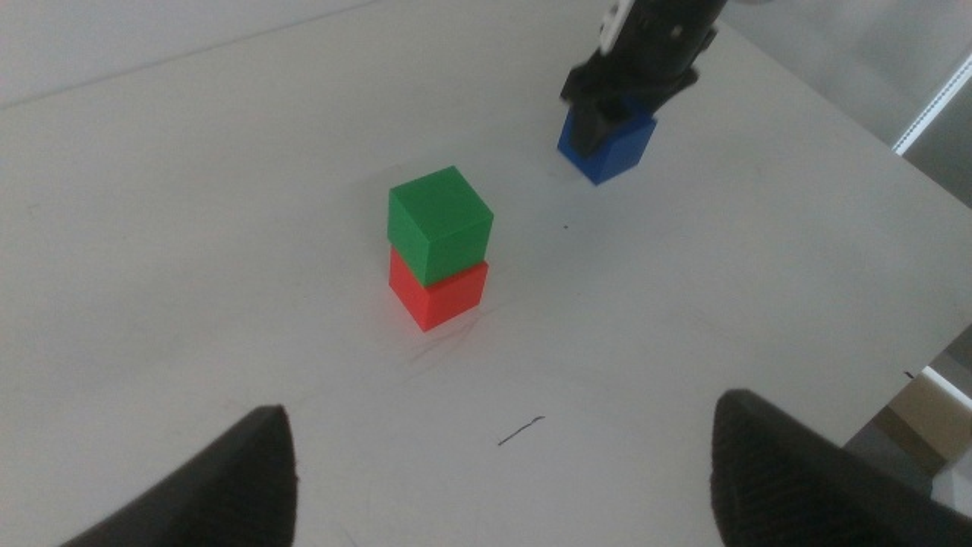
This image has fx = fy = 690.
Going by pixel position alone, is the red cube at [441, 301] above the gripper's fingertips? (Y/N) Y.
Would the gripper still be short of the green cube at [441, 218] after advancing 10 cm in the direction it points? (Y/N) Y
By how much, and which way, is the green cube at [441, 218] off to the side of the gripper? The sideways correction needed to align the end effector with the green cube at [441, 218] is 3.2 cm to the left.
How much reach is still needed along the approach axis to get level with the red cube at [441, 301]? The red cube at [441, 301] lies ahead of the gripper tips, along the gripper axis, by 35.4 cm.
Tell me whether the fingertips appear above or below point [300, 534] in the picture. The fingertips appear above point [300, 534] in the picture.
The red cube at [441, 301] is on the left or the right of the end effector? With the gripper as reference, the red cube at [441, 301] sits to the left.
